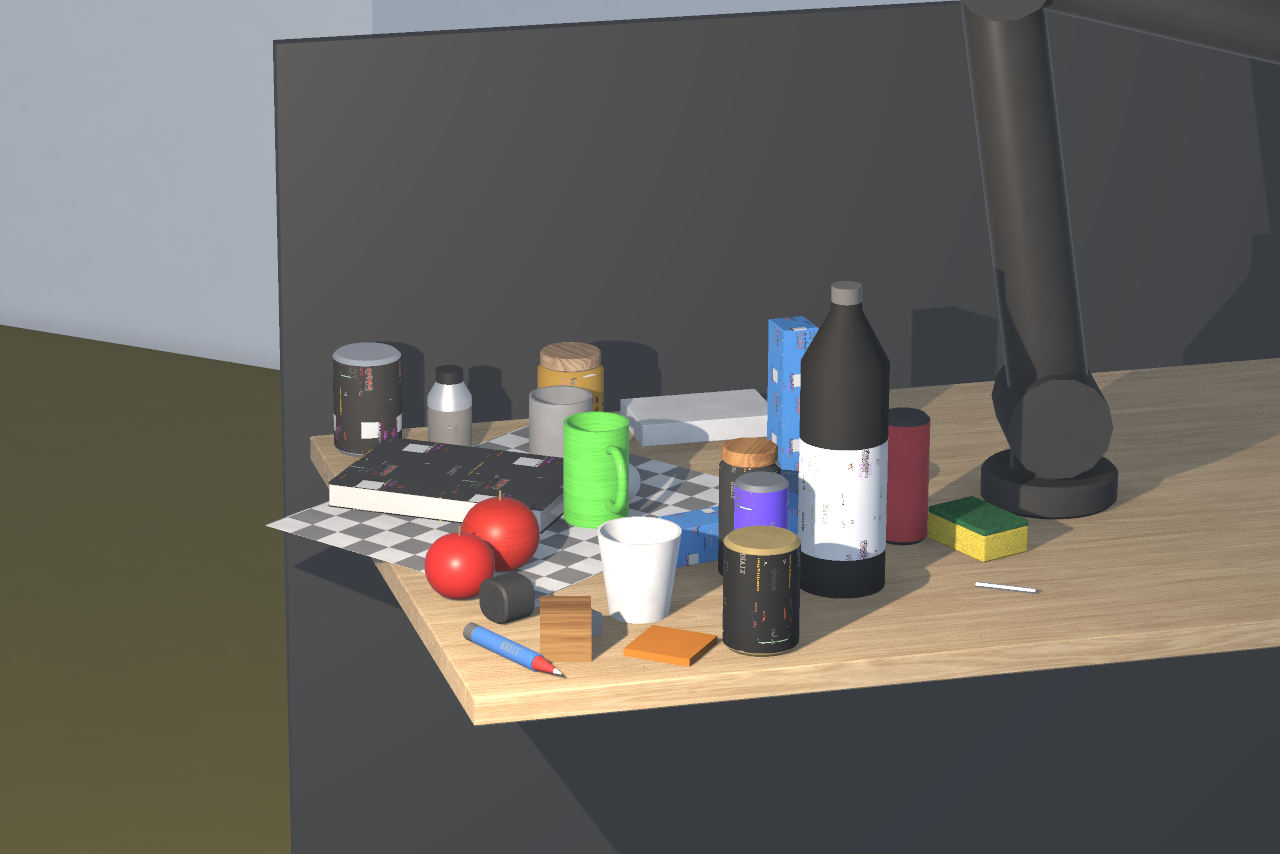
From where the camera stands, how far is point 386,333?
491.1 cm

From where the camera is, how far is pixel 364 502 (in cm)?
458.3

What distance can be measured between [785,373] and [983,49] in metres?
0.415

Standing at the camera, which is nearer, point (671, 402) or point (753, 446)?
point (753, 446)

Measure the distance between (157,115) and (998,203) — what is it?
10.799 ft

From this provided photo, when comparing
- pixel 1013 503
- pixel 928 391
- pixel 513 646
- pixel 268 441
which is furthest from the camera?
pixel 268 441

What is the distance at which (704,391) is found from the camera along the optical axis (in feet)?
16.519

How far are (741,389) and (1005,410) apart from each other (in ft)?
1.775

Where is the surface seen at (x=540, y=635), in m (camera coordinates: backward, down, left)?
(-4.173, 0.198, 0.095)

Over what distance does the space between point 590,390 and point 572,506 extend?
0.760 ft

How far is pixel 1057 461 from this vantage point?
456.0 cm

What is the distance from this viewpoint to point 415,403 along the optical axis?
16.228ft

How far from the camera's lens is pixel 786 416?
4.625 meters

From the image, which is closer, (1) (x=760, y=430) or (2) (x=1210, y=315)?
(1) (x=760, y=430)

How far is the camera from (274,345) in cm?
757.8

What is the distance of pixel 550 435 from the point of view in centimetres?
467.2

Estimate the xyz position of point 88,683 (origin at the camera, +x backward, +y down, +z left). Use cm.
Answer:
(-620.6, 36.3, 78.1)
